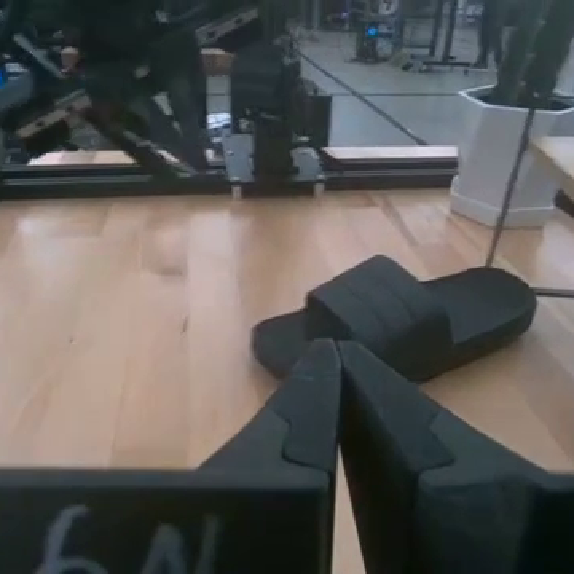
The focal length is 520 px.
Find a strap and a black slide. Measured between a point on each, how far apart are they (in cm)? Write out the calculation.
Strap: at (372, 308), depth: about 36.5 cm
Black slide: at (432, 324), depth: about 36.1 cm
Difference across the image: about 4.3 cm
Depth difference = 36.5 - 36.1 = 0.4 cm
Distance = sqrt(difference across the image^2 + depth difference^2) = sqrt(4.3^2 + 0.4^2) = 4.3 cm
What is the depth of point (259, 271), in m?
0.51
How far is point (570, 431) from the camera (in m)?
0.34
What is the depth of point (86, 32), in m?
0.31
